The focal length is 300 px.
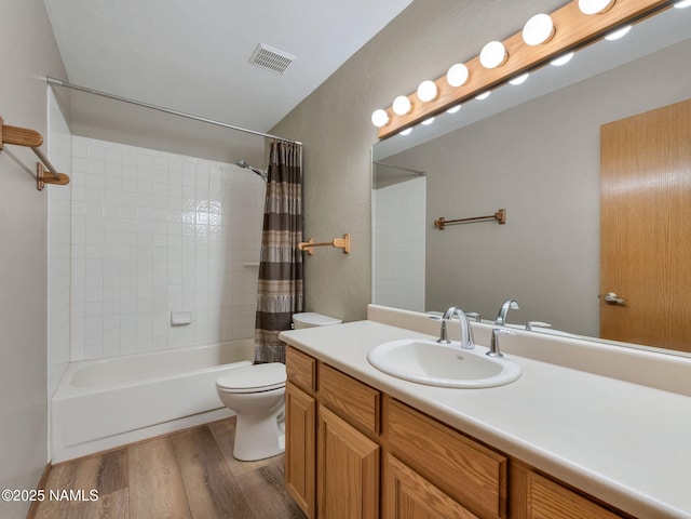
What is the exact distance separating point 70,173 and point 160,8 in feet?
4.75

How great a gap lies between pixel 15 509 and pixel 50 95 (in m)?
1.99

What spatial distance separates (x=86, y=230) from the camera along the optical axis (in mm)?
2324

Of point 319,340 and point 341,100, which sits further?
point 341,100

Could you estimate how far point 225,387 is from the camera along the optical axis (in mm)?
1688

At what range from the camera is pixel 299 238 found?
7.86 feet

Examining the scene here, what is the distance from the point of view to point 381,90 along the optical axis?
1713mm

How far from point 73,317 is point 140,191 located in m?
1.08

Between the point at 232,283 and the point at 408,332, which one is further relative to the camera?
the point at 232,283

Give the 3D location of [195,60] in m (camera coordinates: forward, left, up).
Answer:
(1.94, 0.95, 1.27)

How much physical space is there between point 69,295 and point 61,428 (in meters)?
0.94

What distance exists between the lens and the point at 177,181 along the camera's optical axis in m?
2.70

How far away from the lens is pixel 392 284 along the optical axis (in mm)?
1646

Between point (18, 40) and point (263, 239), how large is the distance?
1.50m

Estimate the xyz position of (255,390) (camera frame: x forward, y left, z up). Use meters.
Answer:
(1.68, 0.50, -0.73)

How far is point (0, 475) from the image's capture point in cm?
101

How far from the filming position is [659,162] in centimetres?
83

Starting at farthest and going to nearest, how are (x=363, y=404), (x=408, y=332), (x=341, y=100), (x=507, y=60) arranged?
(x=341, y=100)
(x=408, y=332)
(x=507, y=60)
(x=363, y=404)

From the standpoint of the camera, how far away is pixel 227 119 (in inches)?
107

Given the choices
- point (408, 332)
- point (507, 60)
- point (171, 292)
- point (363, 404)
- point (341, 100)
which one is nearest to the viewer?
point (363, 404)

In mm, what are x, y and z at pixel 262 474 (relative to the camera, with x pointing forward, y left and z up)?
(1638, 446, -1158)

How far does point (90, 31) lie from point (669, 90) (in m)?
2.61
